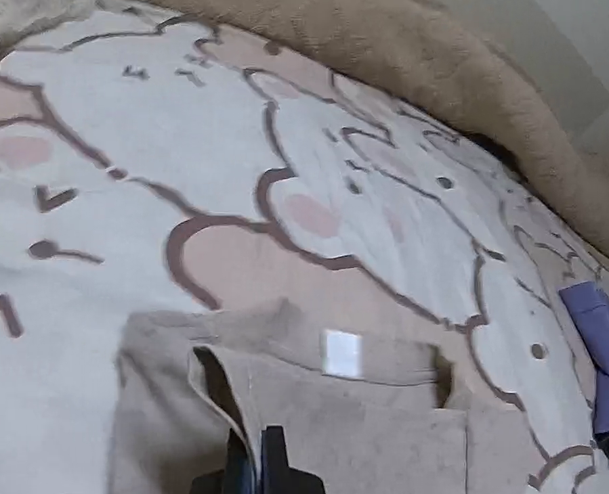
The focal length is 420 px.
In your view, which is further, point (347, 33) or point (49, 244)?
point (347, 33)

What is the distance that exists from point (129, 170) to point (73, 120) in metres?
0.07

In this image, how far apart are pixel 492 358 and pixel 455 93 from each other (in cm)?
53.0

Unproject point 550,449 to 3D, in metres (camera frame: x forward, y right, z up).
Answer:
(0.318, 0.248, -0.179)

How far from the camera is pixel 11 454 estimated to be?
125 mm

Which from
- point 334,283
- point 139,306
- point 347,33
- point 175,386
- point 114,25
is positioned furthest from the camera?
point 347,33

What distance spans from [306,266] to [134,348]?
14.2cm

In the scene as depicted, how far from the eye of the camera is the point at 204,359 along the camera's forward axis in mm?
127

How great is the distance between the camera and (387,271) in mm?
345

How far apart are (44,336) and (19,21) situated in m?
0.34

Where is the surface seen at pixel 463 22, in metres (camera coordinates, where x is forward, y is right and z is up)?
(0.689, 0.315, 0.452)

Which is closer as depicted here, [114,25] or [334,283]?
[334,283]

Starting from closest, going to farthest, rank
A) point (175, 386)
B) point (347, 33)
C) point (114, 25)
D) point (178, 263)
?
point (175, 386)
point (178, 263)
point (114, 25)
point (347, 33)

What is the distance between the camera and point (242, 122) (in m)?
0.39

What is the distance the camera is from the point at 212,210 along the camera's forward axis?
285 millimetres

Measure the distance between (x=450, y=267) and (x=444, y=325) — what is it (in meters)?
0.09

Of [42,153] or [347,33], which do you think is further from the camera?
[347,33]

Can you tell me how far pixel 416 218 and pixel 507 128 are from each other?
45.3 cm

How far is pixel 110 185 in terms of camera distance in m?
0.26

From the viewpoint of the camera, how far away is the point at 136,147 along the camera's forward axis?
0.962 feet

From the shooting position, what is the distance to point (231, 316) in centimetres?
22.2

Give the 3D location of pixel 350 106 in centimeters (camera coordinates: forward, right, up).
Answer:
(58.7, 7.0, 20.8)

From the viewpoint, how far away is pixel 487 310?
40.4 cm
